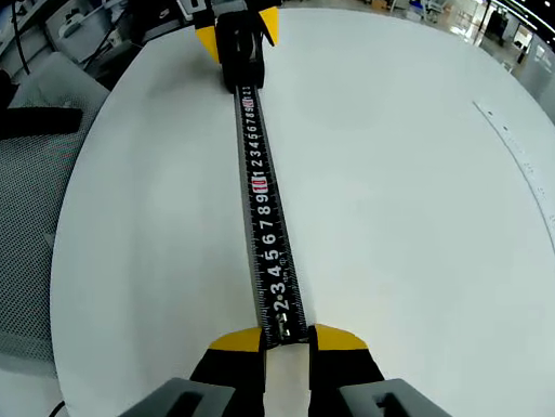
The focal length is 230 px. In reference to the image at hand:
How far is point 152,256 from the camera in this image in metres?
0.150

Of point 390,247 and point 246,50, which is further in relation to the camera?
point 246,50

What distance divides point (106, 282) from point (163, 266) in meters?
0.061

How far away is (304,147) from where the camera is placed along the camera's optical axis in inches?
7.30

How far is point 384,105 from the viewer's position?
0.689 ft

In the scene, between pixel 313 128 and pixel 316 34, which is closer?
pixel 313 128

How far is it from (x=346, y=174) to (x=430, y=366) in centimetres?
16.0

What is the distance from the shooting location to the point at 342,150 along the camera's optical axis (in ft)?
0.600

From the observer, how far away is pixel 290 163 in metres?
0.179

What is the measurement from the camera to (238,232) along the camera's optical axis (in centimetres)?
15.5

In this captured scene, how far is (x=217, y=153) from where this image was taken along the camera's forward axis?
18.9 cm

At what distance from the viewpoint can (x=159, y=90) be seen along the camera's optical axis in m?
0.252

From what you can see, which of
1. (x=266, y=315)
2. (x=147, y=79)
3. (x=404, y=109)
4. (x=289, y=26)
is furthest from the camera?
(x=289, y=26)

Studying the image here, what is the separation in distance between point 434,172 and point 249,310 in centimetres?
19.0

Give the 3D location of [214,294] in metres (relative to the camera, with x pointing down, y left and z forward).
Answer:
(0.055, 0.041, 0.137)

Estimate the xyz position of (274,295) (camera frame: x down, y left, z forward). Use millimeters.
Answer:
(47, 2, 119)

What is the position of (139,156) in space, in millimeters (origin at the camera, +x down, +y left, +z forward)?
(-53, 140, 196)

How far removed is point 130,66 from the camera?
32.8cm

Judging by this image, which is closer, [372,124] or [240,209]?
[240,209]

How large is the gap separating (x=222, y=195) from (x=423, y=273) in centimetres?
15.9

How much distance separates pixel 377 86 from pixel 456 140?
11.3cm

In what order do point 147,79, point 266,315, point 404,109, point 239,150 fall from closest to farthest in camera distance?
point 266,315
point 239,150
point 404,109
point 147,79

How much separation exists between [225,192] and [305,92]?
5.52 inches
